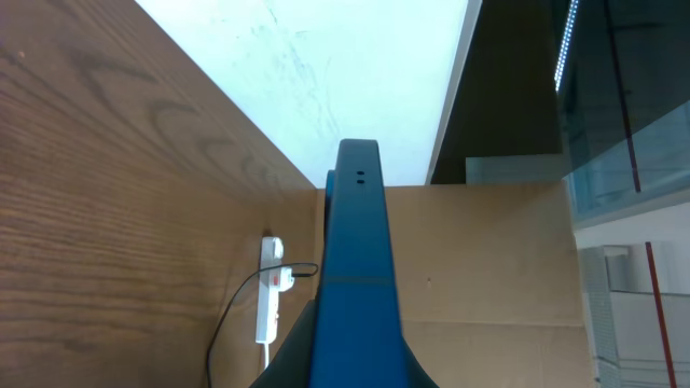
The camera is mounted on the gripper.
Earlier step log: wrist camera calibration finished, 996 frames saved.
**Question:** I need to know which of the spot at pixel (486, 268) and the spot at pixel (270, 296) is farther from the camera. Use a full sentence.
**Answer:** In terms of distance to the camera, between the spot at pixel (486, 268) and the spot at pixel (270, 296) the larger belongs to the spot at pixel (486, 268).

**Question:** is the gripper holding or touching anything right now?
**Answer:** nothing that can be seen

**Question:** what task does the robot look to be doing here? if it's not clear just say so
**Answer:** not clear from this photo

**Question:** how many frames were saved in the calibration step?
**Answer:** 996 frames

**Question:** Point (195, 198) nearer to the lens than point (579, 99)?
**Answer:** yes

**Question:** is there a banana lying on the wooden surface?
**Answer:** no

